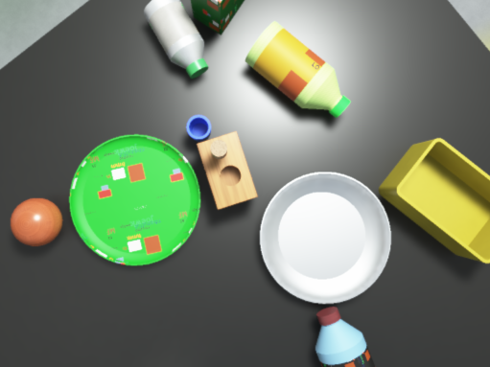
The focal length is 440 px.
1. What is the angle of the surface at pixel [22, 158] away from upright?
90 degrees.
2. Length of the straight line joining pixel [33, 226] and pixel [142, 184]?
157 millimeters.
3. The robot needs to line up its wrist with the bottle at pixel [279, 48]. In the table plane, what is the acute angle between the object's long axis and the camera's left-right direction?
39 degrees.
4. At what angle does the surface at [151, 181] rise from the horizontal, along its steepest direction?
0 degrees.
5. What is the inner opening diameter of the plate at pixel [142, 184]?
184 millimeters.
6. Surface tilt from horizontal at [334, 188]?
24 degrees.
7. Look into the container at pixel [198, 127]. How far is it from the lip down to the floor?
41 millimeters.
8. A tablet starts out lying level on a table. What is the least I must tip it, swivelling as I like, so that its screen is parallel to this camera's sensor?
3 degrees.
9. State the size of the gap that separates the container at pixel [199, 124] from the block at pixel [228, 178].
7 millimeters.
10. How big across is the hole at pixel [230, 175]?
28 millimeters.
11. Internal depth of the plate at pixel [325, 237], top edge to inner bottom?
23 millimeters.
